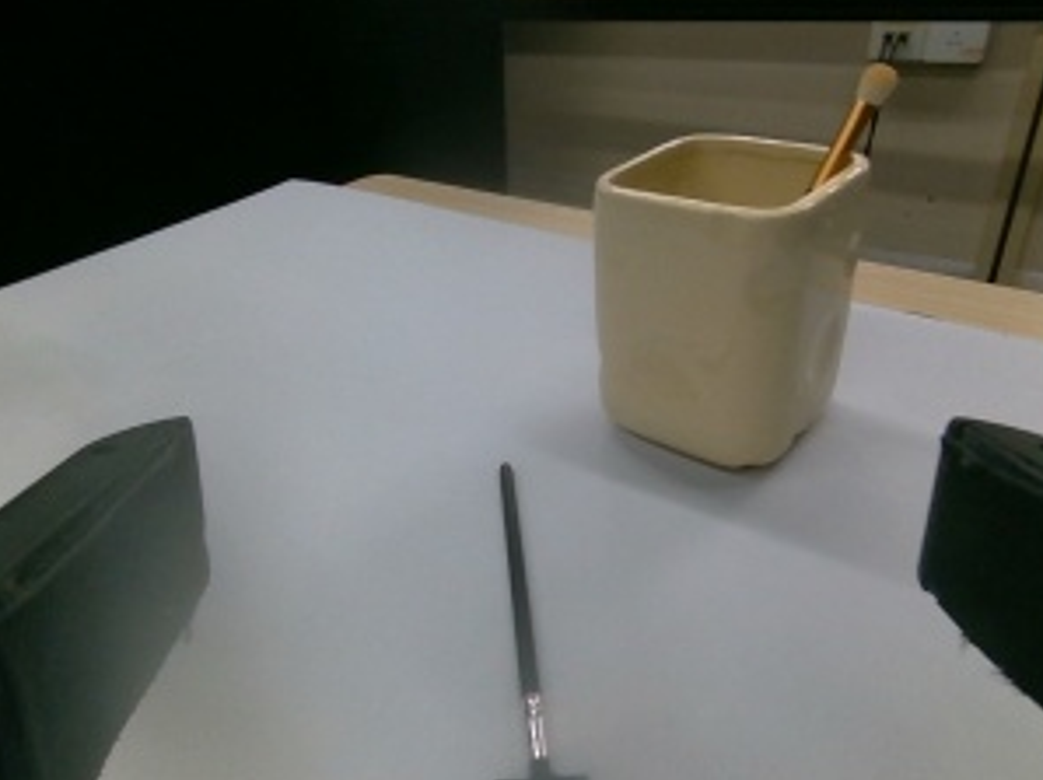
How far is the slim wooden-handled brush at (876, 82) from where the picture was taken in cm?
26.9

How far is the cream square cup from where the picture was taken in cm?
24.9

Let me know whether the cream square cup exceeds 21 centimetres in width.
no

